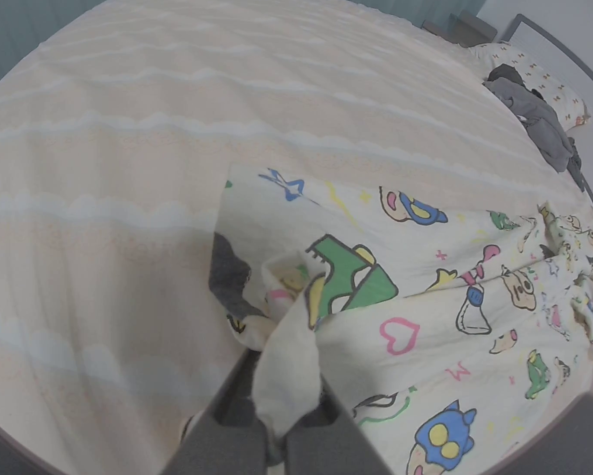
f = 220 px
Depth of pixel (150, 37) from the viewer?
19 centimeters

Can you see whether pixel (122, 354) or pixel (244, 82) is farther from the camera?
pixel (244, 82)

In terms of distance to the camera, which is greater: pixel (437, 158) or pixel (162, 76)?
pixel (437, 158)

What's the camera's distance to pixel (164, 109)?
14 centimeters

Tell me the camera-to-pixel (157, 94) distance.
14 centimeters

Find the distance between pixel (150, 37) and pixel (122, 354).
36 centimeters

